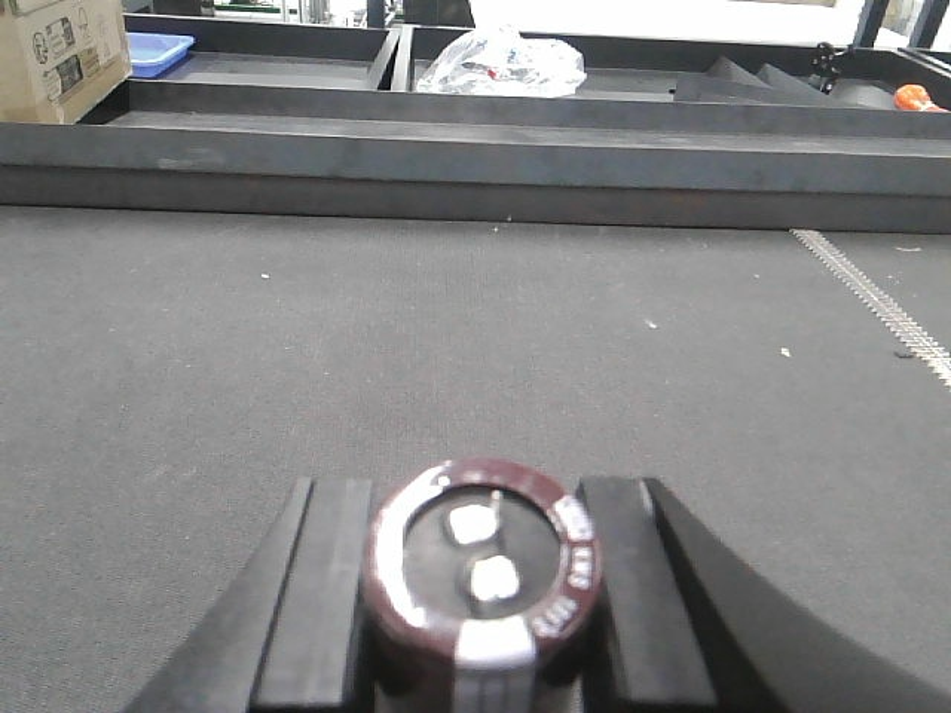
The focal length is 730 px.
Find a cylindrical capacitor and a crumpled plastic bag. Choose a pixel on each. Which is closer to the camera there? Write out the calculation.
Cylindrical capacitor: pixel (483, 571), depth ≈ 9.0 cm
Crumpled plastic bag: pixel (498, 63), depth ≈ 133.5 cm
Compare the depths: 9.0 < 133.5
Closer: cylindrical capacitor
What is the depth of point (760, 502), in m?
0.429
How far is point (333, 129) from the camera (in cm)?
92.9
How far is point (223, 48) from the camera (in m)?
1.712
